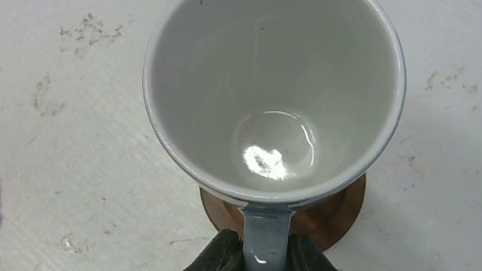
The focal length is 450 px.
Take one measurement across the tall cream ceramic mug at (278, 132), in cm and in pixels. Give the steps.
True size ~ 6.3 cm
Opposite edges: (148, 51), (354, 180)
Size in the image = sqrt((354 - 148)**2 + (180 - 51)**2) = 243 px
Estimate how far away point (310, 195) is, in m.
0.111
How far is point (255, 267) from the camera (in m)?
0.132
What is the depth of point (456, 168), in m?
0.247
